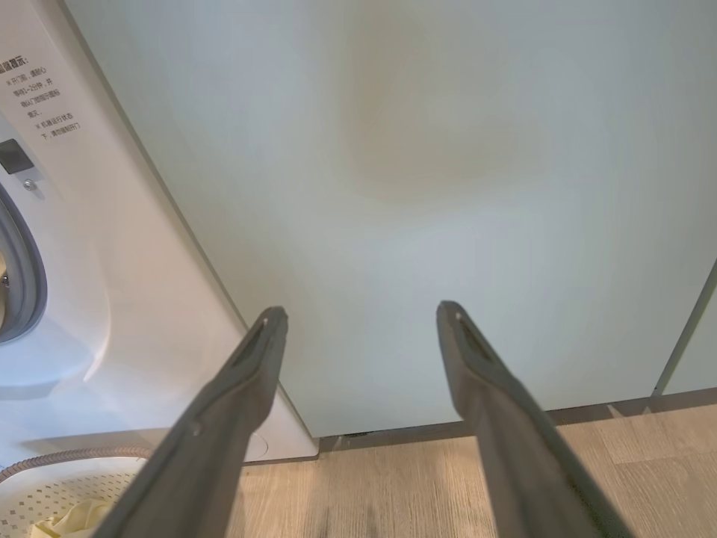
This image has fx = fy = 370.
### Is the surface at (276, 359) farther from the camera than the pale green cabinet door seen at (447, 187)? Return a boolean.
false

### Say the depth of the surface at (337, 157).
24.0 centimeters

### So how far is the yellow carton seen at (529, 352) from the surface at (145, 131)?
I don't see the yellow carton anywhere in the frame.

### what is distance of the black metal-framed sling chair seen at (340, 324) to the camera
There isn't a black metal-framed sling chair in this view.

